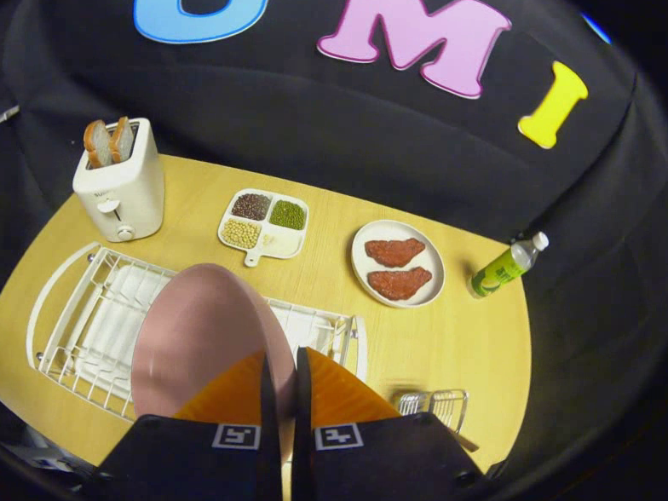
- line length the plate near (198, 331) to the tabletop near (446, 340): 439 millimeters
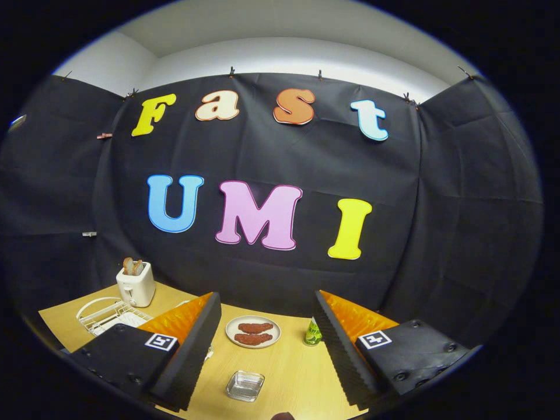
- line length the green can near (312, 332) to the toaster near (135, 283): 664 millimeters
